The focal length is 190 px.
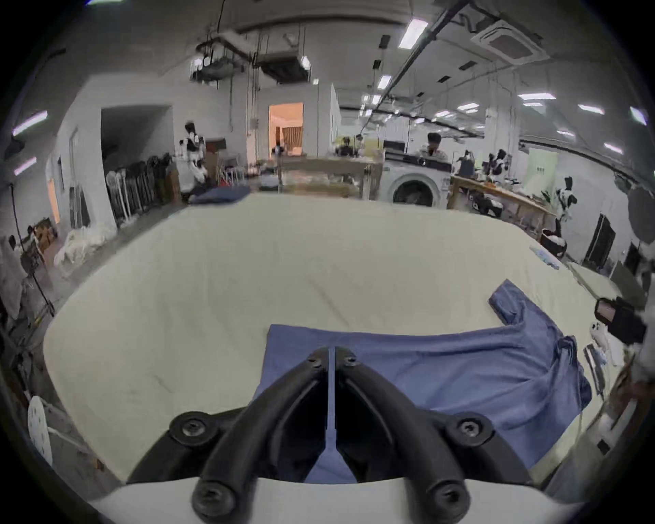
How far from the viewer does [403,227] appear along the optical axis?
673 mm

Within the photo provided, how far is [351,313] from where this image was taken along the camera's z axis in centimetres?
32.7

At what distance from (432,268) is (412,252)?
0.08 metres

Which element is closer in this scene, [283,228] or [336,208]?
[283,228]

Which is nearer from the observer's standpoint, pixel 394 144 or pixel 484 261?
pixel 484 261

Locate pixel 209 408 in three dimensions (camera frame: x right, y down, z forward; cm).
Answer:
(-14.7, 18.1, 16.7)

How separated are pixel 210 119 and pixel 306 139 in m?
3.04

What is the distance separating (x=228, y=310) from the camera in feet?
1.00

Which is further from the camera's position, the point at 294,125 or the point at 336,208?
the point at 294,125

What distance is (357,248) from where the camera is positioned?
1.694ft

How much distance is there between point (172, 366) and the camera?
19.8cm

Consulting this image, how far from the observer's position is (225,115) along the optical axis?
13.876ft

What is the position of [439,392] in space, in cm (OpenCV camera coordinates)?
(15.7, 18.2, 20.3)

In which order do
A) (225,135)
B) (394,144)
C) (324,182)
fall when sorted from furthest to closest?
(394,144) > (225,135) > (324,182)

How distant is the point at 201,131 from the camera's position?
3675mm

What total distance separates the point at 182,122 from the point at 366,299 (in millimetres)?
5601

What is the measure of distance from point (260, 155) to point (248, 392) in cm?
696.7

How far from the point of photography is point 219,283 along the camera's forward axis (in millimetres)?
357

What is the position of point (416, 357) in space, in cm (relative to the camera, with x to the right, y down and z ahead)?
(13.4, 14.3, 25.3)

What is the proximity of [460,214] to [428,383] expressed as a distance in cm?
103.8

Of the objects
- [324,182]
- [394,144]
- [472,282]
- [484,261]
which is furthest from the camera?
[394,144]

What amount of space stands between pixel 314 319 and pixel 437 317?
0.754ft

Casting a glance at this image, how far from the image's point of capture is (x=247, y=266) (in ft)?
1.35
